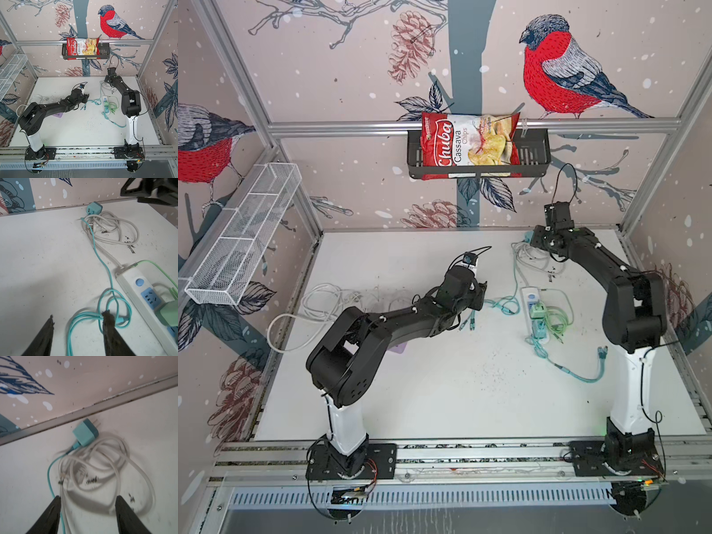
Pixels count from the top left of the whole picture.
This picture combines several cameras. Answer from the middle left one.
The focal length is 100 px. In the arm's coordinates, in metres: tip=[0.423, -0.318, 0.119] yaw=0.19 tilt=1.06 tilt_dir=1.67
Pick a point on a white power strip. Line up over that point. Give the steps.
White power strip: at (129, 276)
Going straight down, the gripper lands at: (67, 329)
Gap right in the picture ≈ 0.135 m
Gap up in the picture ≈ 0.093 m
Picture right, in the arm's axes = (cos(yaw), sin(yaw)) = (cos(0.19), sin(0.19)) = (0.982, 0.189)
Picture up, in the arm's axes = (-sin(yaw), cos(yaw)) = (-0.189, 0.982)
Move = gap right × picture right + gap up × picture up = 0.135 × (0.982, 0.189) + 0.093 × (-0.189, 0.982) = (0.115, 0.117) m
New position = tip + move = (0.423, -0.318) + (0.115, 0.117) = (0.538, -0.201) m
Distance to move = √(0.115² + 0.117²) = 0.164 m
Lined up before moving (within 0.02 m)? 0.164 ≥ 0.02, so no
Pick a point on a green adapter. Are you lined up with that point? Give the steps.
Green adapter: at (175, 313)
Going straight down, the gripper lands at: (67, 329)
Gap right in the picture ≈ 0.168 m
Gap up in the picture ≈ 0.017 m
Picture right, in the arm's axes = (cos(yaw), sin(yaw)) = (cos(0.19), sin(0.19)) = (0.982, 0.189)
Picture up, in the arm's axes = (-sin(yaw), cos(yaw)) = (-0.189, 0.982)
Move = gap right × picture right + gap up × picture up = 0.168 × (0.982, 0.189) + 0.017 × (-0.189, 0.982) = (0.162, 0.048) m
New position = tip + move = (0.423, -0.318) + (0.162, 0.048) = (0.585, -0.270) m
Distance to move = √(0.162² + 0.048²) = 0.169 m
Lined up (within 0.02 m)? 0.169 ≥ 0.02, so no
